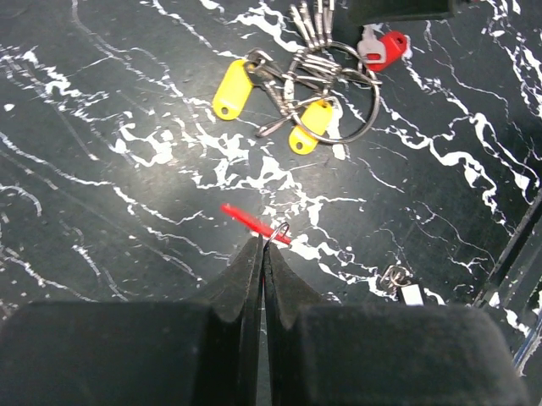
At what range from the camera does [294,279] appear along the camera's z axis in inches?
3.78

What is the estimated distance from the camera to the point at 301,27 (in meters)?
0.263

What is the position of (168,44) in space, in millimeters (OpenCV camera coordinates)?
(-71, -118, 243)

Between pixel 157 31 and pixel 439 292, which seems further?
pixel 439 292

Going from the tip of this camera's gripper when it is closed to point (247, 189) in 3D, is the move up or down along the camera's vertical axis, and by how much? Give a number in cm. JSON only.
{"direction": "up", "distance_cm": 3.1}

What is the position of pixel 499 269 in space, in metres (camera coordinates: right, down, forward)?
(0.233, 0.064, 0.326)

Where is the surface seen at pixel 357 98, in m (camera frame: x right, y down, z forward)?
(0.079, -0.090, 0.280)

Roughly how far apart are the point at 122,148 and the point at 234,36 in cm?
12.0

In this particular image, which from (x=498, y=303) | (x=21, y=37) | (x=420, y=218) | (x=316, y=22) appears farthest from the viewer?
(x=498, y=303)

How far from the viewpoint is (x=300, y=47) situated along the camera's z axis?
0.873 feet

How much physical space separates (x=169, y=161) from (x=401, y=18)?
0.185m

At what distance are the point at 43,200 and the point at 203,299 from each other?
0.673ft

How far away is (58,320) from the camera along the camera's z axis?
0.107ft

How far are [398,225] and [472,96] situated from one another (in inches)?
5.60

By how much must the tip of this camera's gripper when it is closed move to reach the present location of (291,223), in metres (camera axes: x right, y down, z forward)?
(0.024, -0.004, 0.122)

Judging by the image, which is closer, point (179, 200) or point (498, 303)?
point (179, 200)

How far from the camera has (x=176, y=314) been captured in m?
0.033

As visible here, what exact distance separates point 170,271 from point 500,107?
336 millimetres

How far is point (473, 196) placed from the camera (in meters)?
0.313

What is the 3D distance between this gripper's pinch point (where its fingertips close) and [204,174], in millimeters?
121

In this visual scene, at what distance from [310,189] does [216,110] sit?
0.098 meters

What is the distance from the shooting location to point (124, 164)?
9.43 inches

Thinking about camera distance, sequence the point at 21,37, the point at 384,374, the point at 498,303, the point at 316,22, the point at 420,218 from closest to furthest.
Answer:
the point at 384,374
the point at 21,37
the point at 316,22
the point at 420,218
the point at 498,303

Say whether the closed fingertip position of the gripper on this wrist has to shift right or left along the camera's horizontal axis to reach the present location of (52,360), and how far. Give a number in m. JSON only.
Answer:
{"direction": "left", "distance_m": 0.018}

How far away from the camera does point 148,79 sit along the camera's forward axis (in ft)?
0.789

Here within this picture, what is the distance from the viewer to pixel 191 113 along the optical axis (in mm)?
249

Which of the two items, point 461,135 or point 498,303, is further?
point 498,303
